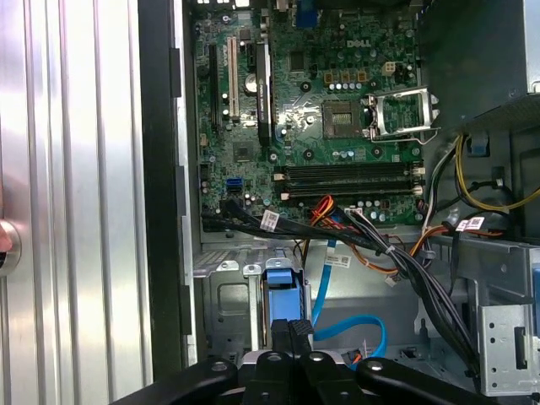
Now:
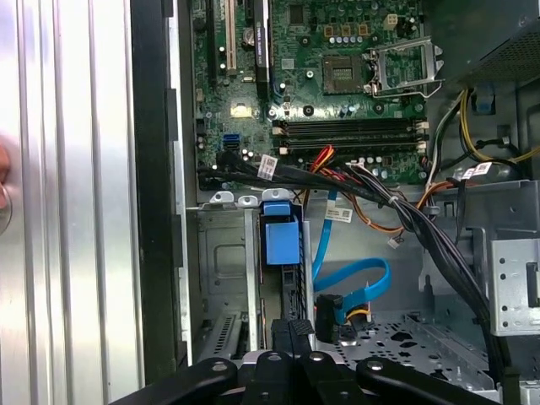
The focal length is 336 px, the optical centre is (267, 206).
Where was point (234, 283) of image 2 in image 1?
[236, 320]
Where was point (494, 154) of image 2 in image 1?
[487, 196]
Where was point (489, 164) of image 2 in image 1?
[482, 218]
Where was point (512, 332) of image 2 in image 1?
[501, 392]
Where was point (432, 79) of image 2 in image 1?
[428, 127]
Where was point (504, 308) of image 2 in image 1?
[494, 370]
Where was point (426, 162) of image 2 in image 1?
[422, 205]
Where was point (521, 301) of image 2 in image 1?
[510, 363]
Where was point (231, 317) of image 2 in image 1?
[234, 355]
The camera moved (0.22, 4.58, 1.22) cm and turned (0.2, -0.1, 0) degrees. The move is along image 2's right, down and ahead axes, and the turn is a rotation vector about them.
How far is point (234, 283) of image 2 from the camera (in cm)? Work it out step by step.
Same point in image 1: (236, 320)
Lens distortion: small
Without the rotation = (236, 320) rotated by (-0.2, 0.1, 0) degrees = (237, 321)
Shift in y = 321 - 283 = 38 px
Pixels from centre = 321 - 206 = 115 px
Depth = (focal length * move down - pixels from centre * move ahead) / shift = (336 * 4.58 - 115 * 1.22) / 38 = (1538.88 - 140.3) / 38 = 1398.58 / 38 = 36.8 cm
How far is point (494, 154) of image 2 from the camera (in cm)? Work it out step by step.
Same point in image 1: (487, 196)
Lens distortion: small
Without the rotation = (487, 196) rotated by (-0.2, 0.1, 0) degrees = (488, 197)
Shift in y = 197 - 154 = 43 px
Pixels from centre = 197 - 206 = -9 px
Depth = (focal length * move down - pixels from centre * move ahead) / shift = (336 * 4.58 - (-9) * 1.22) / 43 = (1538.88 - (-10.98)) / 43 = 1549.86 / 43 = 36.0 cm
